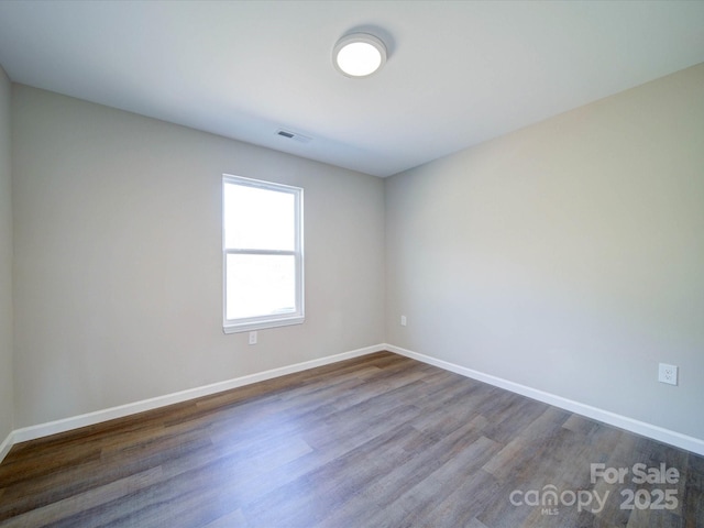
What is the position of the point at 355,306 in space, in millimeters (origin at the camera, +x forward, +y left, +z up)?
(3691, -51, -559)

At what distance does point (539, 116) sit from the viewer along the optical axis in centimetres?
236

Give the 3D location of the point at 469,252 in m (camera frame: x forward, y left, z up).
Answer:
(3.02, -1.26, 0.12)

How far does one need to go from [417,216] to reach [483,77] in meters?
1.79

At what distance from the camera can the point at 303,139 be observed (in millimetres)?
2754

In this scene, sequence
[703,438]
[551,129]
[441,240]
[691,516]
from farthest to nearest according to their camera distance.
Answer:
[441,240]
[551,129]
[703,438]
[691,516]

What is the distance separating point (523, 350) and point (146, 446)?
3.06 m

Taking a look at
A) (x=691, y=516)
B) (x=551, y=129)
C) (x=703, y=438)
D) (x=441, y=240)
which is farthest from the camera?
(x=441, y=240)

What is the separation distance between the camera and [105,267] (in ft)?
7.05

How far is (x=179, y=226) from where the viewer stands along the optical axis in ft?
8.07

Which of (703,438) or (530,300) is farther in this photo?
(530,300)

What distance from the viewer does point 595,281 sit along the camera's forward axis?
218 cm

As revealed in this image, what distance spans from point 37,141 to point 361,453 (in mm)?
3044

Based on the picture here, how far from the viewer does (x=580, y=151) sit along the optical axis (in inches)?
88.1

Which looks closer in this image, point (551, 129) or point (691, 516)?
point (691, 516)

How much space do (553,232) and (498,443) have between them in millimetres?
1731

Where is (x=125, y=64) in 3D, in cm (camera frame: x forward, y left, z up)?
(174, 141, 124)

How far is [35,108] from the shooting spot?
194 cm

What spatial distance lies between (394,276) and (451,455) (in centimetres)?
236

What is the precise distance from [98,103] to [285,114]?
1394mm

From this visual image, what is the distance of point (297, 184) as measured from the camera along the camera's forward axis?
3166mm

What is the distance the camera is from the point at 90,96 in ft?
6.72

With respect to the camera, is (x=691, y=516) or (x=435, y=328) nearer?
(x=691, y=516)
